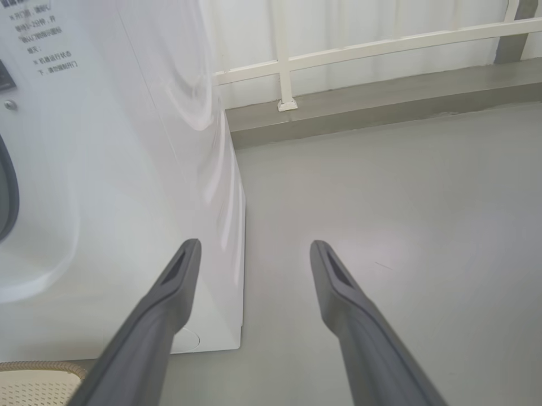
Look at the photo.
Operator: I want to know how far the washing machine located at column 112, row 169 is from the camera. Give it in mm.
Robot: 228 mm.
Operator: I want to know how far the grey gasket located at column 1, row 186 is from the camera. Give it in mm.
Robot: 249 mm.
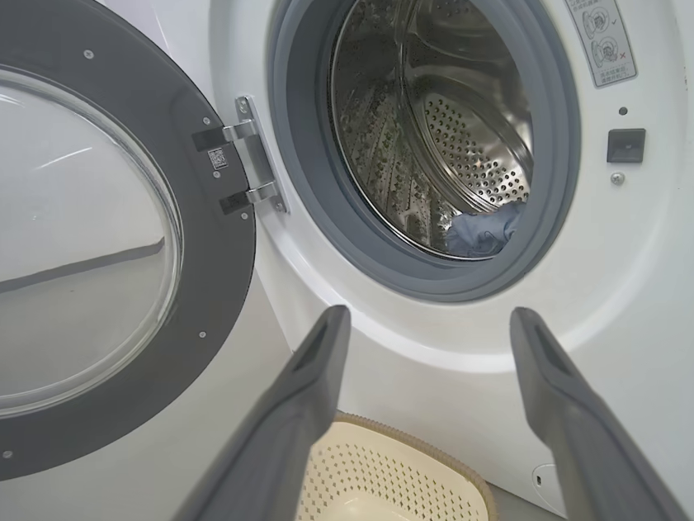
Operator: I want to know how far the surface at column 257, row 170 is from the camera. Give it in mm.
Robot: 523 mm.
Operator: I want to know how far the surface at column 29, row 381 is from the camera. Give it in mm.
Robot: 481 mm.
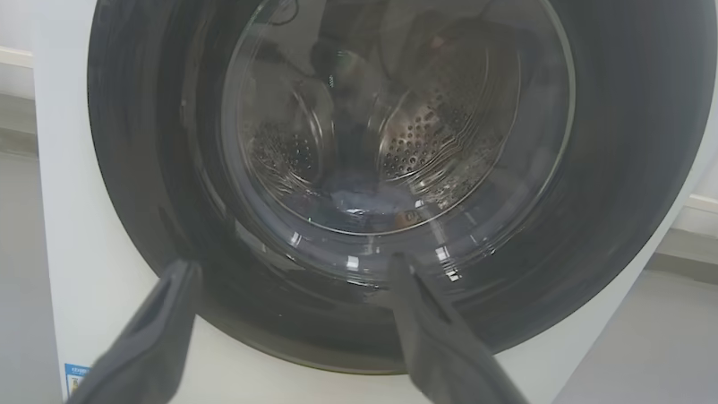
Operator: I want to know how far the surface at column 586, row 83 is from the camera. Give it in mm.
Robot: 379 mm.
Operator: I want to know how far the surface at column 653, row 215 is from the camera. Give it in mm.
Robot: 408 mm.
